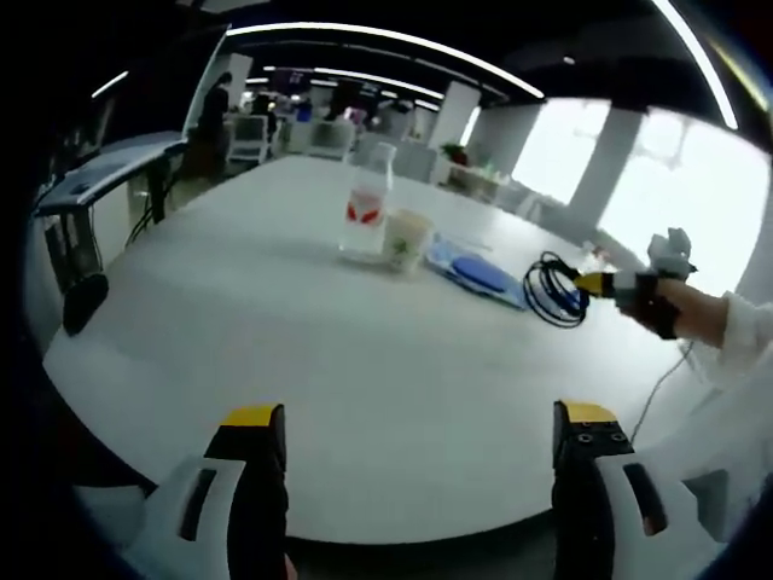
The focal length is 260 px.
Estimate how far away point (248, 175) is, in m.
0.571
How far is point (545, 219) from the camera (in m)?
2.641
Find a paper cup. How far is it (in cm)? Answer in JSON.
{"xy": [408, 230], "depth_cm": 34.7}
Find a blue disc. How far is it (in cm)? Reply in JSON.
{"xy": [474, 268], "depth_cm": 45.4}
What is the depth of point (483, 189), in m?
3.181
